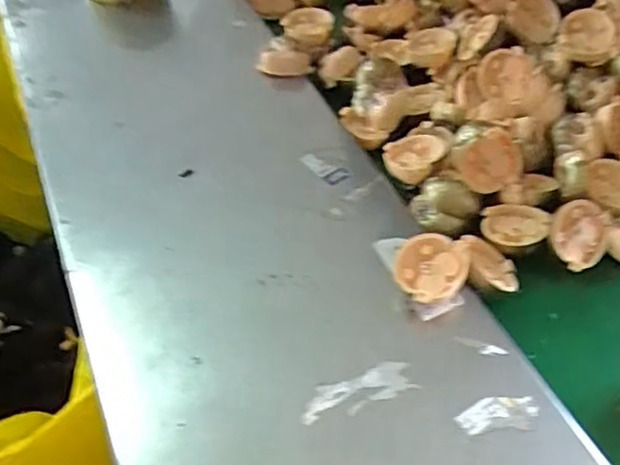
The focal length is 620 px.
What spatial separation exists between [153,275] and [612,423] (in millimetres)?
326

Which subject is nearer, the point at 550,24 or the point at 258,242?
the point at 258,242

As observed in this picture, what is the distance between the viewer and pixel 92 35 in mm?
724

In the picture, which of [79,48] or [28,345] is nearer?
[79,48]

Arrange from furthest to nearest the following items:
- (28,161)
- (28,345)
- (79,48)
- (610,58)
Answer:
(28,161) > (28,345) > (79,48) > (610,58)

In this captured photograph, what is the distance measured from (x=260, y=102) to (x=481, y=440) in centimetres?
37.6

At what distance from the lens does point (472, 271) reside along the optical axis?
16.21 inches

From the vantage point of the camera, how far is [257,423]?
0.374 metres

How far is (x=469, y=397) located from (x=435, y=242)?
11.0cm

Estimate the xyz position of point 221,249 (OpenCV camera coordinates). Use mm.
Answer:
(-61, 13, 472)

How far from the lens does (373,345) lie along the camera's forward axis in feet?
1.302

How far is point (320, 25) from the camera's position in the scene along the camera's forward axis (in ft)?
2.162

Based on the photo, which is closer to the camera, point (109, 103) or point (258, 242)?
point (258, 242)

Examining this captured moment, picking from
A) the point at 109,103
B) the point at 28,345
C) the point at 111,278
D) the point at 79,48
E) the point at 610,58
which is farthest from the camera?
the point at 28,345

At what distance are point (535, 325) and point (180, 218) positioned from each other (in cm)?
28.1

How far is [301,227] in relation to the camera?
1.538 feet

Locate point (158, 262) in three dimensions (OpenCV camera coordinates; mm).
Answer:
(-104, 22, 471)

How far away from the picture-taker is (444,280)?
40.5cm

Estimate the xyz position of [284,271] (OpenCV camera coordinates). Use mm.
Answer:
(-16, 28, 446)

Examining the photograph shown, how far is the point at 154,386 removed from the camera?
0.402 metres

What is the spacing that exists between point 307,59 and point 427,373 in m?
0.357

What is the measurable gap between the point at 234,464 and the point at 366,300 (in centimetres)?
13.4

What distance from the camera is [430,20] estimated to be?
65.5 cm
